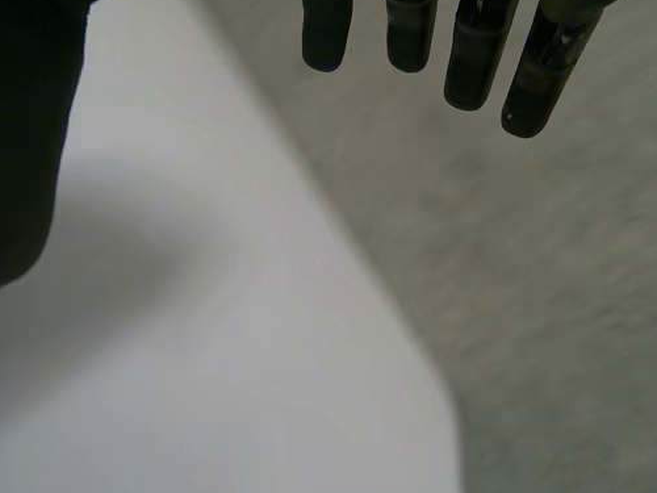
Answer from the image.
Input: How far away does the spot at x=40, y=345 sit from the point where this was shot, in cm?
Output: 19
Input: Work out which of the spot at x=593, y=107 and the spot at x=268, y=371 is closer to the camera.
Output: spot at x=268, y=371
Input: Nearer to camera: the spot at x=287, y=155, or the spot at x=42, y=476?
Output: spot at x=42, y=476
Input: What distance is the spot at x=586, y=65 from the camera at, in cm?
Output: 51
Input: Is the gap between the camera and the spot at x=250, y=291 smaller than 14 cm? Reply YES or NO.
Output: NO
Input: How long would a straight line from the spot at x=40, y=345 to the spot at x=586, y=65 be, in cm?
Output: 52
Input: What is the direct line distance between the spot at x=268, y=371 and the spot at x=287, y=155, in cm?
Output: 29
